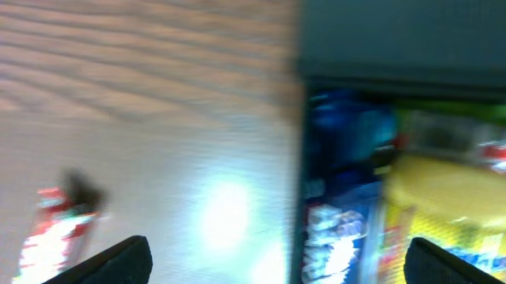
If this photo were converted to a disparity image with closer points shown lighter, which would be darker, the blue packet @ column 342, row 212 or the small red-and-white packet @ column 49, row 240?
The small red-and-white packet
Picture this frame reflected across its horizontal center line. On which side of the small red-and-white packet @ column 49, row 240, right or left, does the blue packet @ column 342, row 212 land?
Right
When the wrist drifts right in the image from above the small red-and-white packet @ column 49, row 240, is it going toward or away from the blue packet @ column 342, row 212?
Toward
